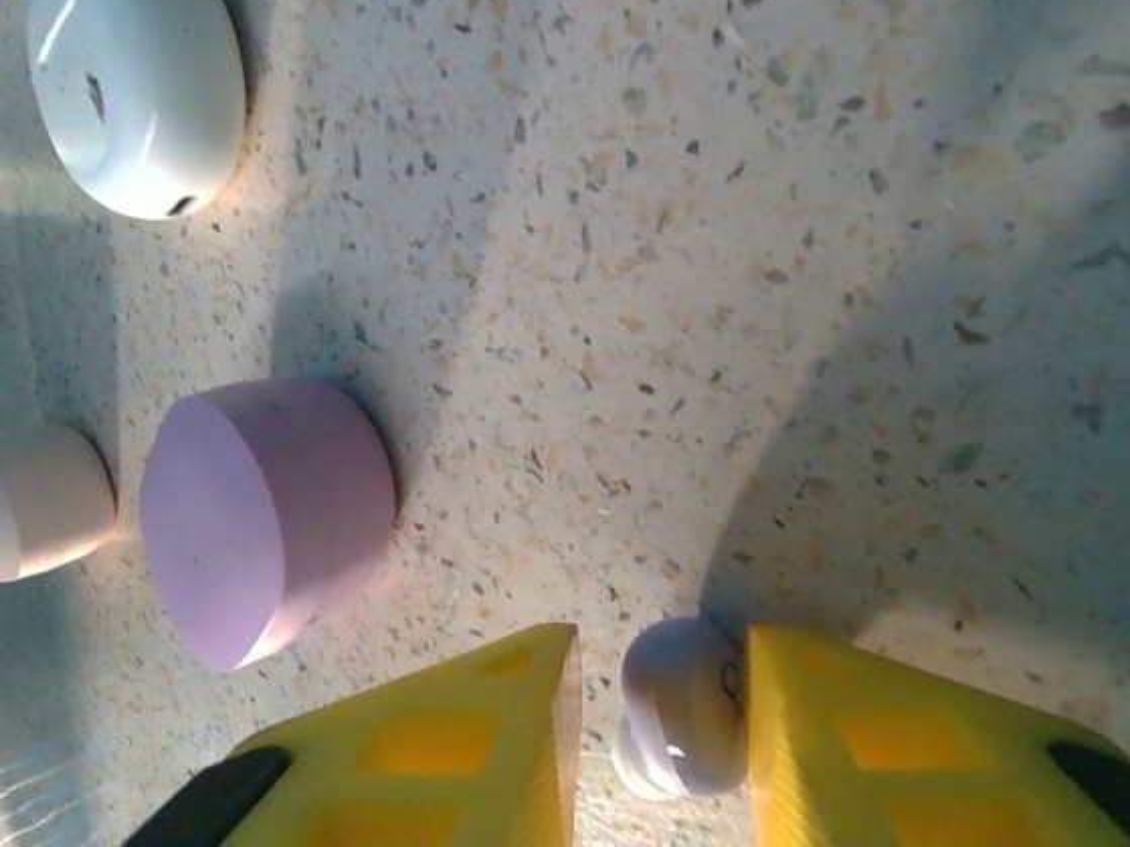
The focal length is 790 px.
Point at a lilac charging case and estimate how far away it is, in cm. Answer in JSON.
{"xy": [267, 498], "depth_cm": 11.6}
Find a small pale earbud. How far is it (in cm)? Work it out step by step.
Position in the image: (680, 744)
Endpoints: (679, 619), (679, 795)
Size in the image = 795 - 619 = 176 px
True size ≈ 2.0 cm
Distance = focal length · true size / size in the image = 790 · 2.0 / 176 = 9.0 cm
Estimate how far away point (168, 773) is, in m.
0.244
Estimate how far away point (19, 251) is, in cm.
22.6
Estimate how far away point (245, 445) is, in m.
0.117
